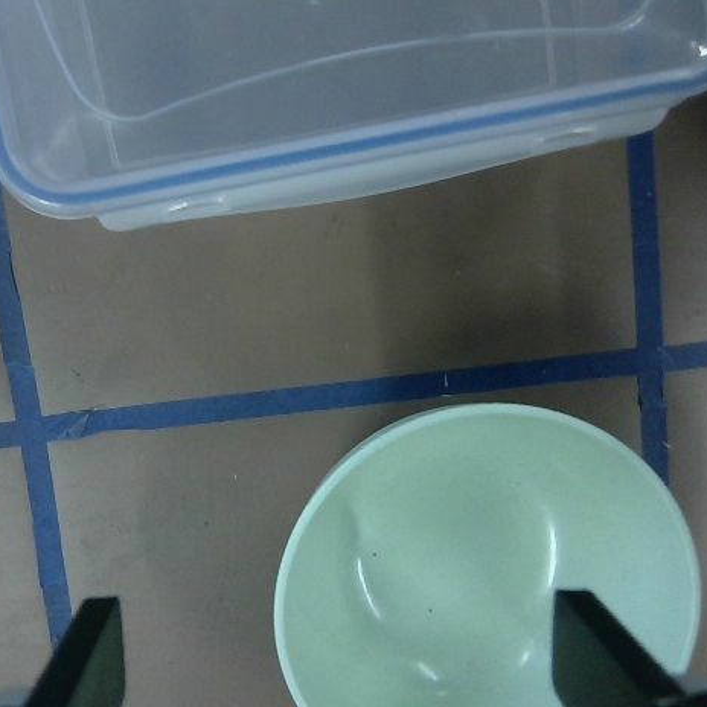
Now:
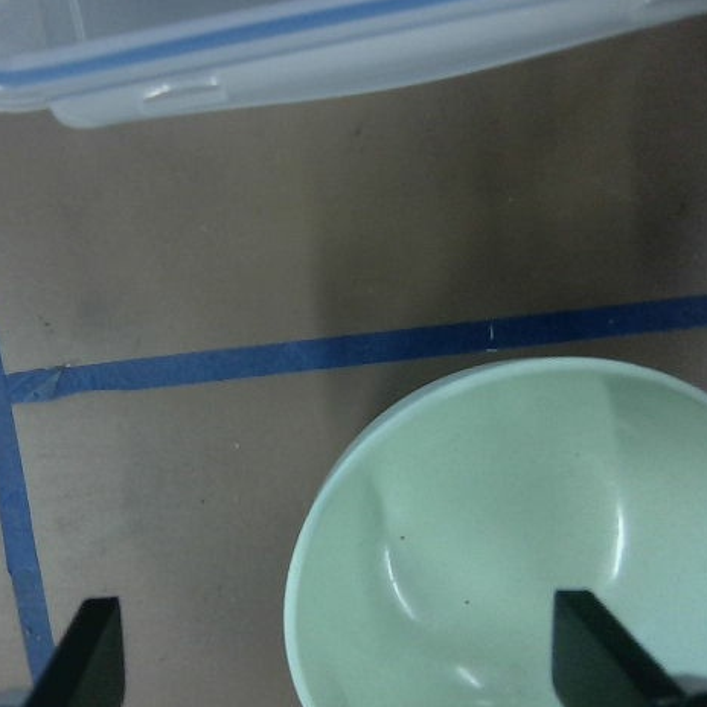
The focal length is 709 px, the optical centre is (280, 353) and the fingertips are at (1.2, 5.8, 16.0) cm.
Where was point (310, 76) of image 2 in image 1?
[292, 195]
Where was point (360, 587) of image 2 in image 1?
[338, 596]
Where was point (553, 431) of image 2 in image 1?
[498, 464]
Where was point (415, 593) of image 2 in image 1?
[385, 602]
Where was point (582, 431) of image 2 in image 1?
[521, 465]
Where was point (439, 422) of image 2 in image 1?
[403, 454]
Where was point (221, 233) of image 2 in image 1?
[223, 301]
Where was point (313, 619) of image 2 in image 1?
[298, 623]
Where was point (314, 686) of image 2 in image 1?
[300, 680]
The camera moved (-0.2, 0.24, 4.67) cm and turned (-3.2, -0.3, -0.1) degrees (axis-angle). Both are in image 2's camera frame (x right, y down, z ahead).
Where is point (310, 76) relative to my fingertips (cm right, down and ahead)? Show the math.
Match in image 1: (292, 195)
Lens distortion: small
Without the rotation = (292, 195) rotated by (3.2, 0.3, 0.1) degrees = (296, 153)
Shift in y = 153 - 76 = 77 px
Pixels from centre = 153 - 353 = -200 px
Depth = (focal length * move down - pixels from centre * move ahead) / shift = (709 * 0.24 - (-200) * 4.67) / 77 = (170.16 - (-934)) / 77 = 1104.16 / 77 = 14.3 cm
Right of the camera = (x - centre x) * depth / focal length = (310 - 280) * 14.3 / 709 = 0.6 cm
Down from the camera = (y - centre y) * depth / focal length = (76 - 353) * 14.3 / 709 = -5.6 cm
Offset = (right, down, depth) - fingertips = (0.6, -5.6, 14.3) - (1.2, 5.8, 16.0) = (-0.6, -11.4, -1.7) cm
Between the fingers? no
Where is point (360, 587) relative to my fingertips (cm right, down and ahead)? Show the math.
Match in image 1: (338, 596)
Lens distortion: small
Without the rotation = (338, 596) rotated by (3.2, 0.3, 0.1) degrees = (340, 553)
Shift in y = 553 - 587 = -34 px
Pixels from centre = 553 - 353 = 200 px
Depth = (focal length * move down - pixels from centre * move ahead) / shift = (709 * 0.24 - 200 * 4.67) / (-34) = (170.16 - 934) / (-34) = -763.84 / (-34) = 22.5 cm
Right of the camera = (x - centre x) * depth / focal length = (360 - 280) * 22.5 / 709 = 2.5 cm
Down from the camera = (y - centre y) * depth / focal length = (587 - 353) * 22.5 / 709 = 7.4 cm
Offset = (right, down, depth) - fingertips = (2.5, 7.4, 22.5) - (1.2, 5.8, 16.0) = (1.3, 1.6, 6.5) cm
Between the fingers? no
